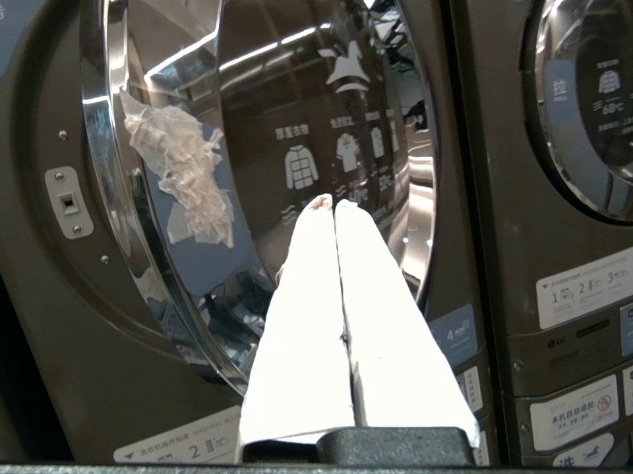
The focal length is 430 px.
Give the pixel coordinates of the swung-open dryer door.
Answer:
(266, 184)

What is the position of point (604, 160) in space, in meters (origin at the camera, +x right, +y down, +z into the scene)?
(0.485, -0.129, 0.755)

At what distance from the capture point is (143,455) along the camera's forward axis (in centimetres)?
53.8

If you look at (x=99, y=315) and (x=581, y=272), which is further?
(x=581, y=272)

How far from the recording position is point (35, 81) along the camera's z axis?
0.46 meters

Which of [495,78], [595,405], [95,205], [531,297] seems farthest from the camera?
[595,405]

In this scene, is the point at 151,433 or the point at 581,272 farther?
the point at 581,272

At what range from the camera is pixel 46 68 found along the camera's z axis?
0.46 meters

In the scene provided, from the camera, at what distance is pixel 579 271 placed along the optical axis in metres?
0.79

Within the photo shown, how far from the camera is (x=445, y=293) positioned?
71.4cm

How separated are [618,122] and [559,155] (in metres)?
0.15

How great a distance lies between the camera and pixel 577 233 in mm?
771

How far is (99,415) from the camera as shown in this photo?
1.701 feet

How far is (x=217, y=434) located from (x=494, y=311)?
1.723ft

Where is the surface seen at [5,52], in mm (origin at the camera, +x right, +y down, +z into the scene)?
(-323, -193, 437)

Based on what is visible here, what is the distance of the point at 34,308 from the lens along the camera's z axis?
486mm

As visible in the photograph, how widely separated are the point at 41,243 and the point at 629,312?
0.98 metres

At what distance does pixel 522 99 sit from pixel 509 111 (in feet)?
0.09
